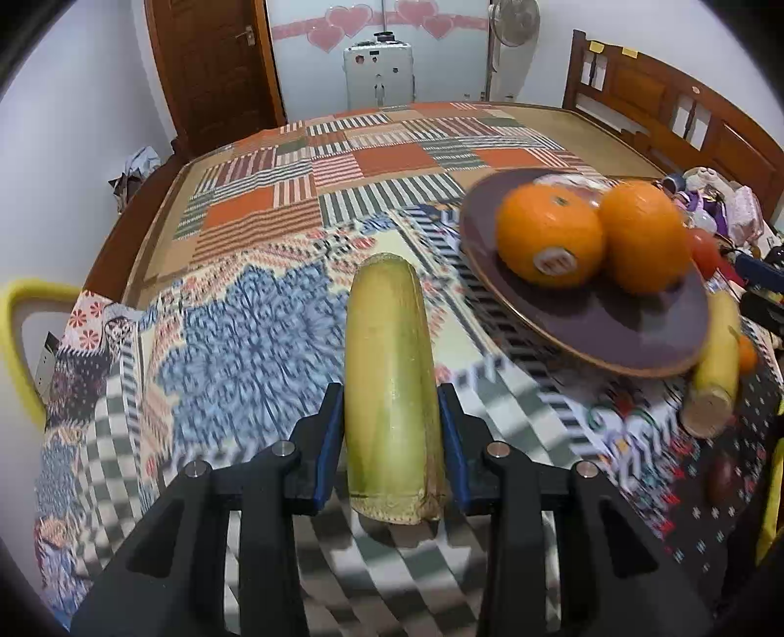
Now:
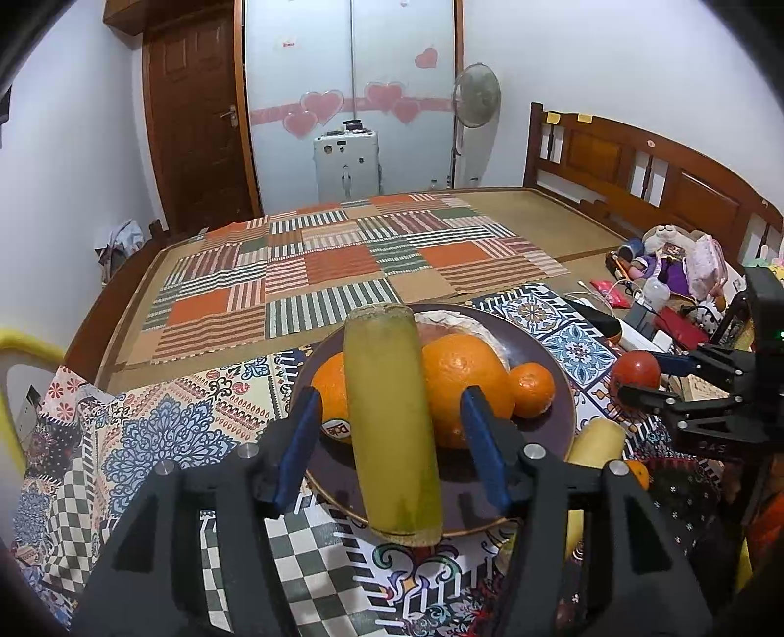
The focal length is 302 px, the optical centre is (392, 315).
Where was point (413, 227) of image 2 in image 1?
[463, 130]
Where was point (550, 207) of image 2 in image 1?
[591, 130]
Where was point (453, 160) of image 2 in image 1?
[489, 76]
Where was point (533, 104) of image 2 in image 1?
[575, 31]
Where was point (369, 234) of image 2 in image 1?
[419, 135]
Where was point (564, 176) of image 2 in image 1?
[606, 104]
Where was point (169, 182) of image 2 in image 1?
[183, 107]
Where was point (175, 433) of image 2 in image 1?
[272, 307]
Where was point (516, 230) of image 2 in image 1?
[564, 145]
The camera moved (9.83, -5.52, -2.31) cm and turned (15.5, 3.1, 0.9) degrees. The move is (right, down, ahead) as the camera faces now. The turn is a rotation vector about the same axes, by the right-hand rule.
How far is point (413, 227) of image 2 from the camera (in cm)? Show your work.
In image 1: (463, 130)
Lens distortion: too large to triangulate
Depth by eye ≈ 95.8 cm
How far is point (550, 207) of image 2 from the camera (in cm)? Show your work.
In image 1: (591, 130)
Lens distortion: too large to triangulate
Depth by eye ≈ 123.5 cm
